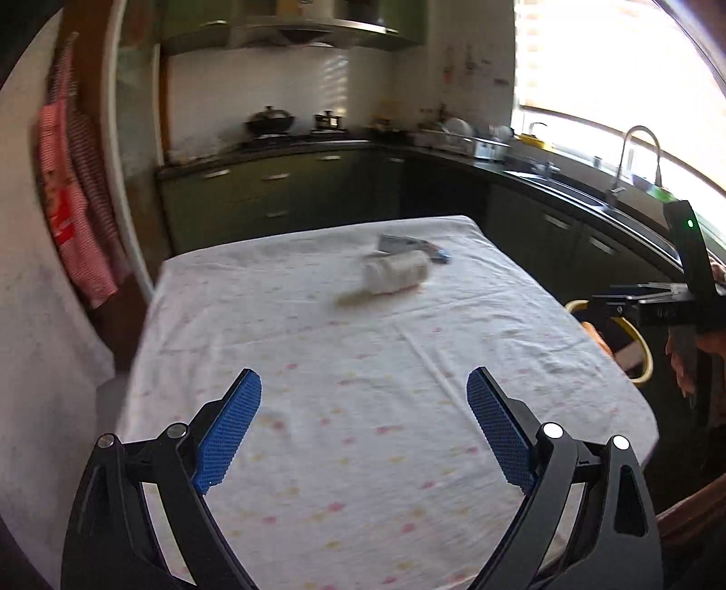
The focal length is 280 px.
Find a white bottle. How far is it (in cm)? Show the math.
Position in the image: (394, 273)
Edges: (393, 255), (400, 289)
Apparent size = √((400 − 393)² + (289 − 255)²) = 35 px
Physical size ≈ 4.4 cm
Distance from the camera = focal length × physical size ÷ apparent size = 280 × 4.4 ÷ 35 = 35.2 cm
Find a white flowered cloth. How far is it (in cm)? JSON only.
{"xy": [364, 476], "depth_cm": 18.1}
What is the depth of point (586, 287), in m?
0.69
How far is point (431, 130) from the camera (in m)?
1.40
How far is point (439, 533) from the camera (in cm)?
14.0
